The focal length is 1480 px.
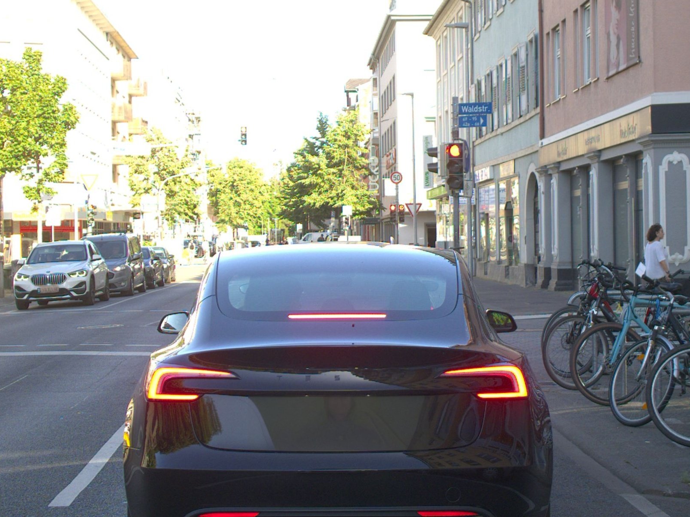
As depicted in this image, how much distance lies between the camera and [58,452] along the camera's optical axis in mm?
10267

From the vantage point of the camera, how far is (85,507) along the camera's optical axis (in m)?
8.25

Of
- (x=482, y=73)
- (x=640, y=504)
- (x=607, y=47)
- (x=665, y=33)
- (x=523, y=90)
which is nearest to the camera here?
(x=640, y=504)

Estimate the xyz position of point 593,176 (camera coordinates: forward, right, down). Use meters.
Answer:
(35.02, 5.88, -1.93)

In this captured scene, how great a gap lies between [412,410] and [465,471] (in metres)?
0.31

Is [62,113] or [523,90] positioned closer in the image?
[523,90]

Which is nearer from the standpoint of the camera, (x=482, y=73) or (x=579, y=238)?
(x=579, y=238)

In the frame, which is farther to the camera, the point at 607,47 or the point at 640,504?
the point at 607,47

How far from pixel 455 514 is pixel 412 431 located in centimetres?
35

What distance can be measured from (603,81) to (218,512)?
2914 centimetres

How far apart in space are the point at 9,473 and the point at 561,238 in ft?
101

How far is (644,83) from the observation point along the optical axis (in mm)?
29093

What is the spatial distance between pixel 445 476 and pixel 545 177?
37.1 m

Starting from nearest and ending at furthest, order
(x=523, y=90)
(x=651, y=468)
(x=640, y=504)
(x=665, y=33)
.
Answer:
(x=640, y=504) < (x=651, y=468) < (x=665, y=33) < (x=523, y=90)

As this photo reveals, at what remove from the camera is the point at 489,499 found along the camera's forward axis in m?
5.68

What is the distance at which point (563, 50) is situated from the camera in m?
38.7

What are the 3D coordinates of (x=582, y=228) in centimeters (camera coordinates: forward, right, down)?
(3730, 599, -74)

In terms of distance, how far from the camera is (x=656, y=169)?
2772 centimetres

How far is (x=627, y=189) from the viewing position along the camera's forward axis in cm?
3235

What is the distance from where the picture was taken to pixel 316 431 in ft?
18.8

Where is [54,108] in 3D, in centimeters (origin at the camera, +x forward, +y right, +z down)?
(5197, -1024, -524)

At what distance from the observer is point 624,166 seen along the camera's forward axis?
32.3 meters

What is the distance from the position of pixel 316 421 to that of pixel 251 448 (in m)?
0.28
